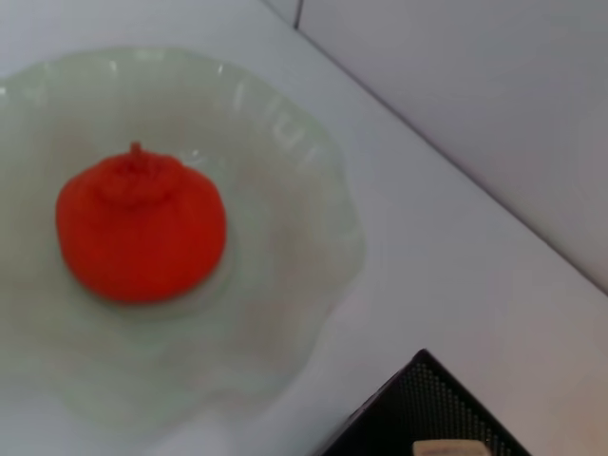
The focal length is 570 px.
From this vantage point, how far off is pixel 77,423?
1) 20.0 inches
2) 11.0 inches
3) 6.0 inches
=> 2
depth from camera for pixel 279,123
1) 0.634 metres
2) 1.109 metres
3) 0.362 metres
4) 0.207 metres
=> 3
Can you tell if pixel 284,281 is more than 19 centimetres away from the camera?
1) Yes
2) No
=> 1
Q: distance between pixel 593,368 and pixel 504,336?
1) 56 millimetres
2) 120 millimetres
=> 1
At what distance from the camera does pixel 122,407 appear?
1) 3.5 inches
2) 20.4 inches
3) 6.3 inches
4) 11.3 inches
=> 4
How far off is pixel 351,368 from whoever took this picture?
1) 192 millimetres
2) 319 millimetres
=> 2
